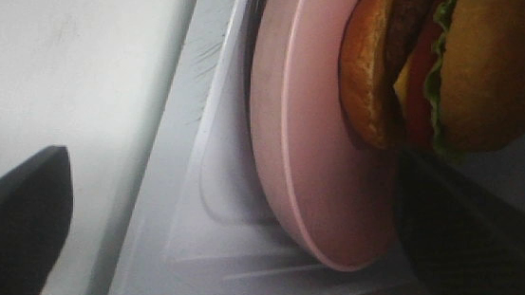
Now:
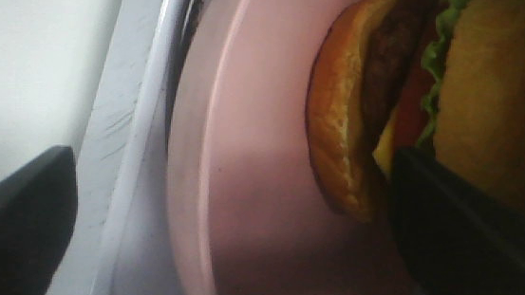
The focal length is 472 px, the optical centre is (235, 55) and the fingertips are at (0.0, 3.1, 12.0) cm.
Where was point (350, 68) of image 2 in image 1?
[378, 24]
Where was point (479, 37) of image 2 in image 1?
out of view
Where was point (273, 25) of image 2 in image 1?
out of view
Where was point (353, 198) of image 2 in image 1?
[373, 127]
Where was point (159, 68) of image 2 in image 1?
[240, 16]
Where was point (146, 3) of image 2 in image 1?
out of view
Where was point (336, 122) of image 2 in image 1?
[365, 65]
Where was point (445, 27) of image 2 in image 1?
out of view
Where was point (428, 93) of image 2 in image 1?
[438, 39]
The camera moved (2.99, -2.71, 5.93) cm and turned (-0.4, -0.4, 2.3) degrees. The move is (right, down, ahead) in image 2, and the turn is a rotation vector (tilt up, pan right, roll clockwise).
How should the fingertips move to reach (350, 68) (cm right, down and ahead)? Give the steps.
In image 1: (378, 24)
Lens distortion: small
Without the rotation = (378, 24) rotated by (0.4, 0.4, -2.3) degrees = (380, 15)
Shift in y = 15 - 68 = -53 px
Pixels from centre = 15 - 55 = -40 px
Depth = (focal length * move down - pixels from centre * move ahead) / shift = (472 * (-2.71) - (-40) * 5.93) / (-53) = (-1279.12 - (-237.2)) / (-53) = -1041.92 / (-53) = 19.7 cm
Right of the camera = (x - centre x) * depth / focal length = (350 - 235) * 19.7 / 472 = 4.8 cm
Down from the camera = (y - centre y) * depth / focal length = (68 - 55) * 19.7 / 472 = 0.5 cm
From the fingertips = (right, down, depth) - fingertips = (4.8, 0.5, 19.7) - (0.0, 3.1, 12.0) = (4.8, -2.6, 7.7) cm
Between the fingers? no
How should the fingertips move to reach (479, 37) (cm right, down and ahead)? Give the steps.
In image 1: out of view, so can't triangulate
Depth ~ 16.8 cm
Right of the camera = (x - centre x) * depth / focal length = (479 - 235) * 16.8 / 472 = 8.7 cm
Down from the camera = (y - centre y) * depth / focal length = (37 - 55) * 16.8 / 472 = -0.6 cm
From the fingertips = (right, down, depth) - fingertips = (8.7, -0.6, 16.8) - (0.0, 3.1, 12.0) = (8.7, -3.7, 4.8) cm
Between the fingers? no
